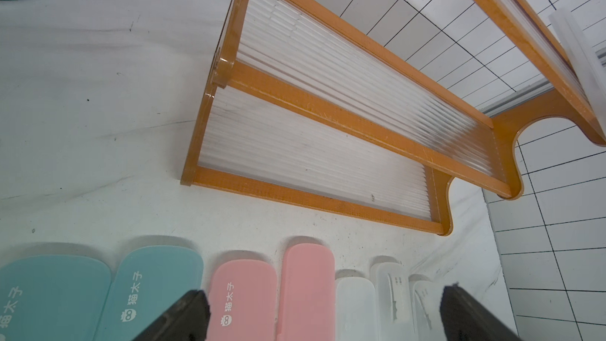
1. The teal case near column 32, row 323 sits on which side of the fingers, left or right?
left
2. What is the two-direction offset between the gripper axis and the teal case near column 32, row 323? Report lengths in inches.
left: 8.5 and down: 4.1
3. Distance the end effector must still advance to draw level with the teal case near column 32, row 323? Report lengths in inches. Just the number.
2.1
